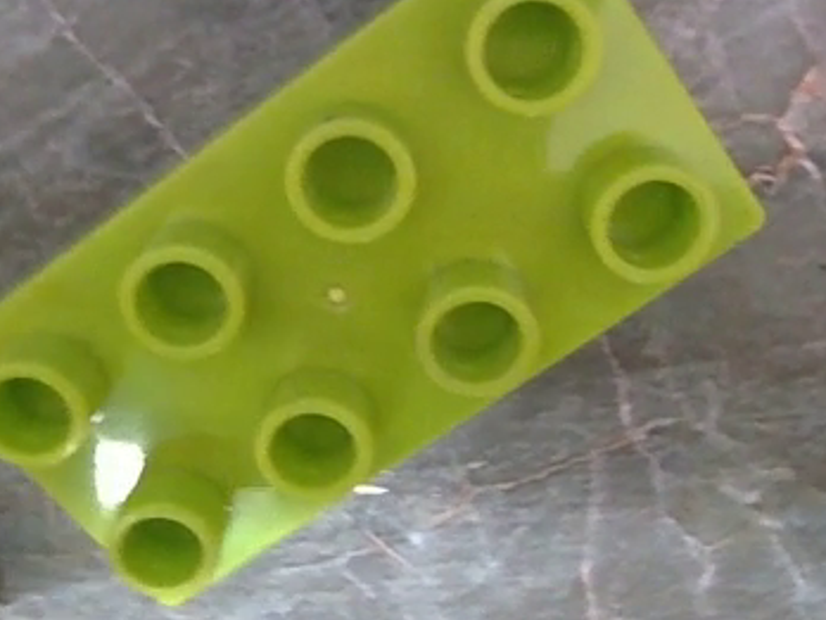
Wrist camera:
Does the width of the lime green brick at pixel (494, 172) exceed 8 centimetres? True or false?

false

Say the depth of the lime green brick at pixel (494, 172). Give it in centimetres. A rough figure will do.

Maybe 7 centimetres.

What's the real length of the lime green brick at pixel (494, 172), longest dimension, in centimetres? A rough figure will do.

I make the lime green brick at pixel (494, 172) about 6 centimetres.

